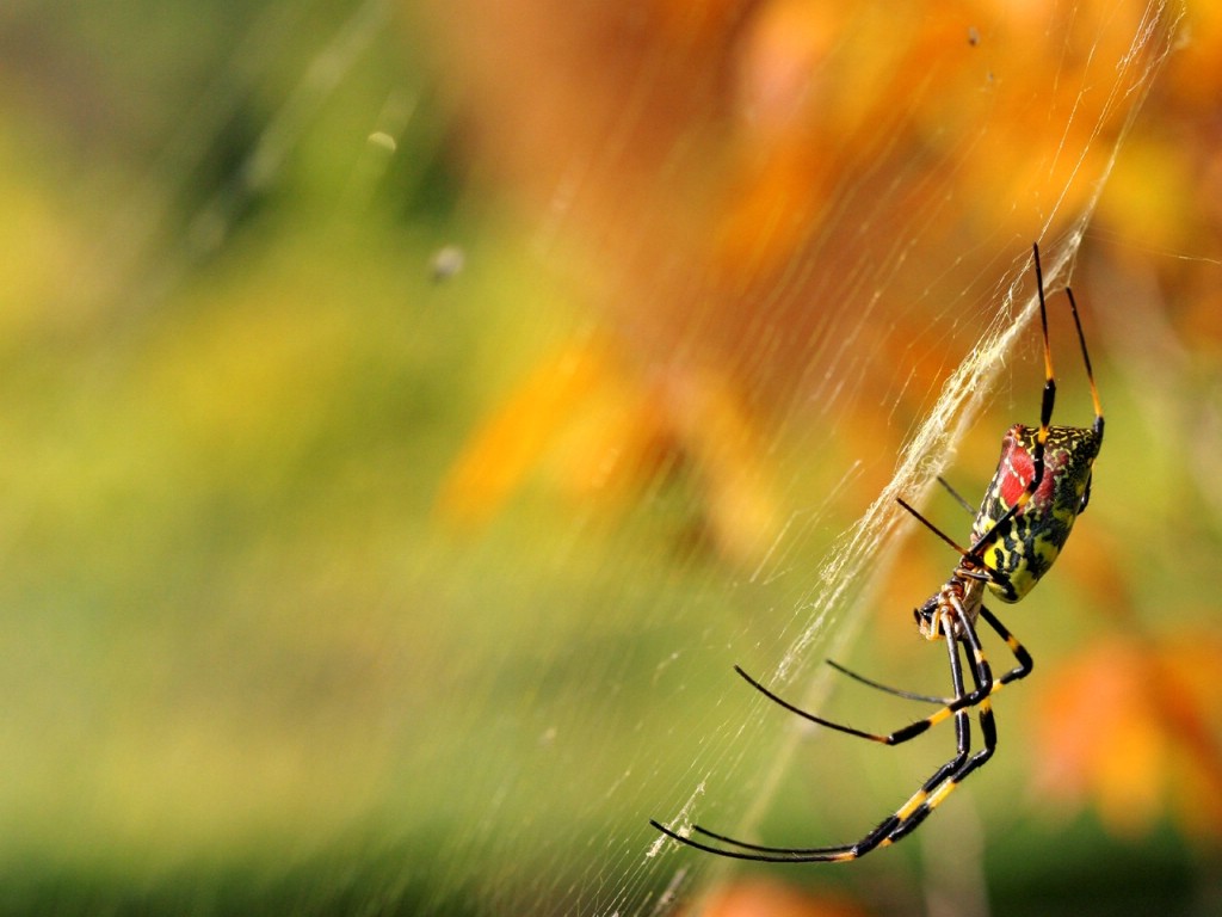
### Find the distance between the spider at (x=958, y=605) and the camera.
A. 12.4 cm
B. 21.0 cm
B

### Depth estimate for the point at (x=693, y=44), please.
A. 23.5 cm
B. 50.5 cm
A

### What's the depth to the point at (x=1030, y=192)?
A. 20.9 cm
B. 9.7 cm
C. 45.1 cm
A

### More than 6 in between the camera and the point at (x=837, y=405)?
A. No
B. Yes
B

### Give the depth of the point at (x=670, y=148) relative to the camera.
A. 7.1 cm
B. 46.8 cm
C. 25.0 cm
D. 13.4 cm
C

